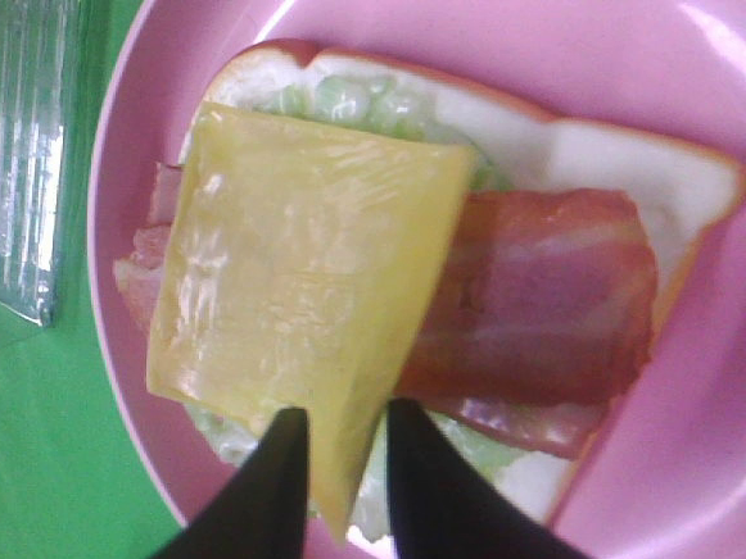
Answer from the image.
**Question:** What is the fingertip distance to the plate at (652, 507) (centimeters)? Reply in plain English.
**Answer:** roughly 8.1 cm

